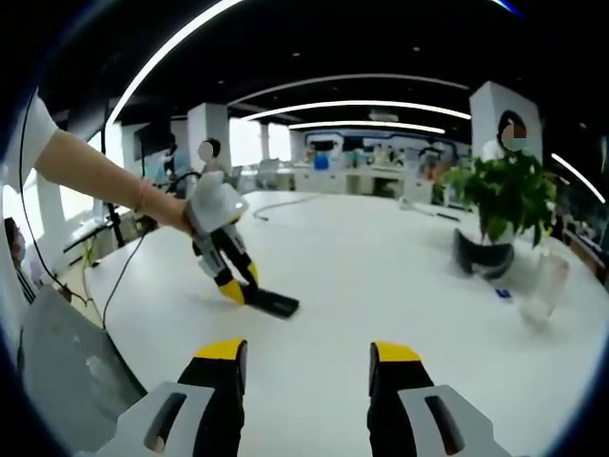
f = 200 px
camera-to-remote at (274, 305) distance	29.9 cm
camera-to-point (265, 163) distance	310.5 cm
camera-to-point (393, 135) distance	430.3 cm
